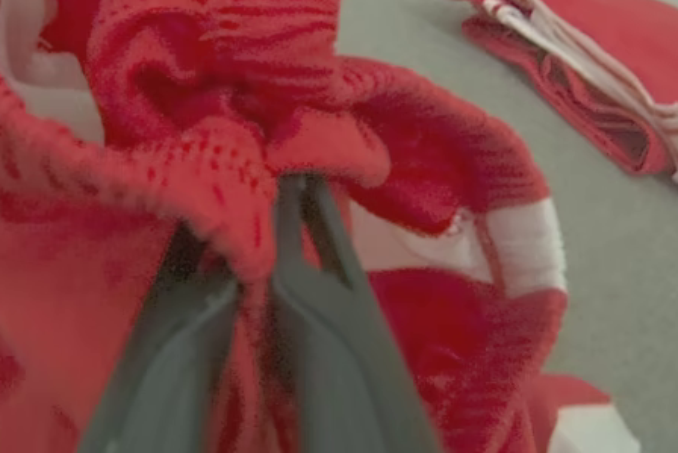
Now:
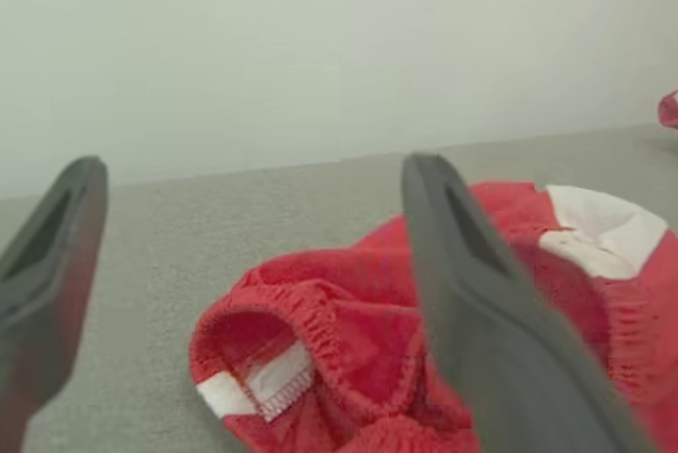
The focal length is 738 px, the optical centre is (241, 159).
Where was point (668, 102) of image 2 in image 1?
out of view
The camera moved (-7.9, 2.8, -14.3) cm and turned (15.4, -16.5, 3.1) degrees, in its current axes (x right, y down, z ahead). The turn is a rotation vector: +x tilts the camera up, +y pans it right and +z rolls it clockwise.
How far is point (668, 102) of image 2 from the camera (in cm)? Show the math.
Match in image 1: out of view, so can't triangulate
Depth ≈ 50.8 cm
